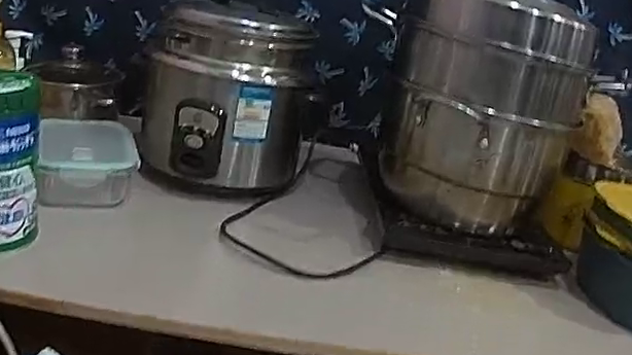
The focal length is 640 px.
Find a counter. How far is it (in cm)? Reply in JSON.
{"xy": [326, 310], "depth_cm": 67.3}
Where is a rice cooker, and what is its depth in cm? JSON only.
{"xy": [229, 109], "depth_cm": 83.0}
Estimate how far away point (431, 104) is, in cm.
75.1
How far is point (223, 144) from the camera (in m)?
0.847
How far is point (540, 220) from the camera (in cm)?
92.0
